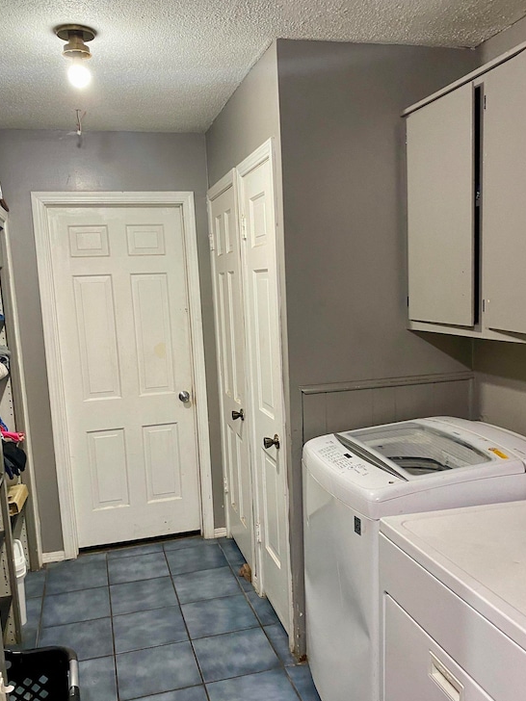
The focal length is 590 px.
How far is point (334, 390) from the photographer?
2273 millimetres

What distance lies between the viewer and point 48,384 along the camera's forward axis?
3.24 metres

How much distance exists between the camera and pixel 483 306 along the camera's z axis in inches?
73.5

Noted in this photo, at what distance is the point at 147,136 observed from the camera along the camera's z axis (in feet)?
10.6

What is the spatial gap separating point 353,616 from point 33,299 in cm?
234

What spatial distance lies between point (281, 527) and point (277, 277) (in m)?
1.05

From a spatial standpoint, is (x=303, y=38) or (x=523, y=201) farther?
(x=303, y=38)

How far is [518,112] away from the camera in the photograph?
1.65m

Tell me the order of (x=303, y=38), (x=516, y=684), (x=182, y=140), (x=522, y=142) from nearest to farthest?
(x=516, y=684)
(x=522, y=142)
(x=303, y=38)
(x=182, y=140)

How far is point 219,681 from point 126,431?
5.12 feet

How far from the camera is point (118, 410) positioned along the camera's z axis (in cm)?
340

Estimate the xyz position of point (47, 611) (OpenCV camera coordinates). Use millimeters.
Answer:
(-1043, 1268, 2799)

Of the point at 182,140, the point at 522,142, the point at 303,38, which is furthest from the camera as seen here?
the point at 182,140

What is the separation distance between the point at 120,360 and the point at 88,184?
0.98m

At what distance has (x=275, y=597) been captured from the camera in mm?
2674

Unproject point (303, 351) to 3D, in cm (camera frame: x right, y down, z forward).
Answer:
(16, 1, 224)

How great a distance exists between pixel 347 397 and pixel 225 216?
1.25 meters

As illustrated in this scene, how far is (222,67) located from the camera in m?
2.36

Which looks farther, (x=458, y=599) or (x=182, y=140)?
(x=182, y=140)

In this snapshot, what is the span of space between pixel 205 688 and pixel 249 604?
0.60 metres

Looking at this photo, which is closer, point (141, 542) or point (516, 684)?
point (516, 684)

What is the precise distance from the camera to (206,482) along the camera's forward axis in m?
3.53

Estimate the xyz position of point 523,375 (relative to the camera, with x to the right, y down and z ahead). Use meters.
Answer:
(0.92, 0.09, 2.08)
